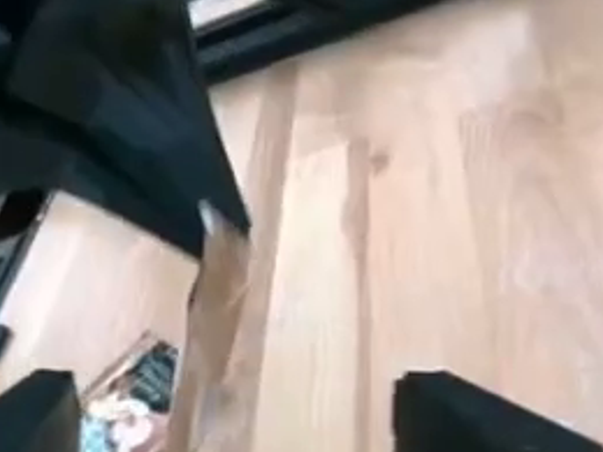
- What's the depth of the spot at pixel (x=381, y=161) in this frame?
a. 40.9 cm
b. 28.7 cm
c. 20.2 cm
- a
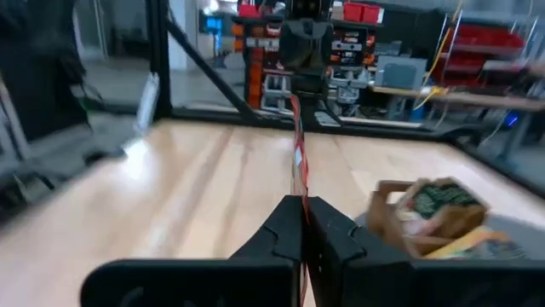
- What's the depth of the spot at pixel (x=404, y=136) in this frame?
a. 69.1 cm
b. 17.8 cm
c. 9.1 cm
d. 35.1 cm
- a
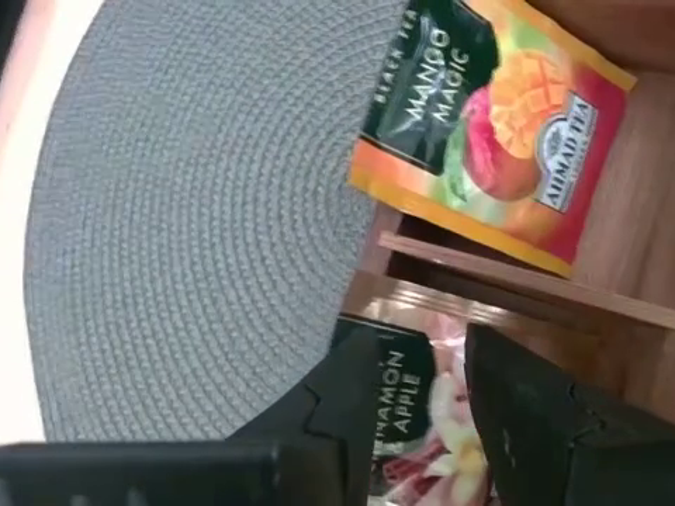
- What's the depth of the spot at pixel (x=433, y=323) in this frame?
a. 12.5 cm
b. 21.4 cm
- a
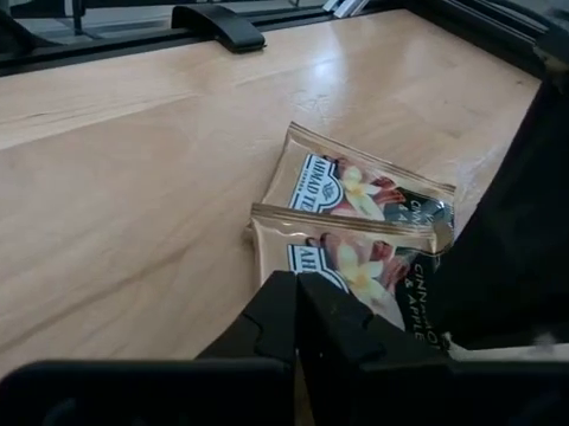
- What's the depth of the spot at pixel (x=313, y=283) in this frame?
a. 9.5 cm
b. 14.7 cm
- a
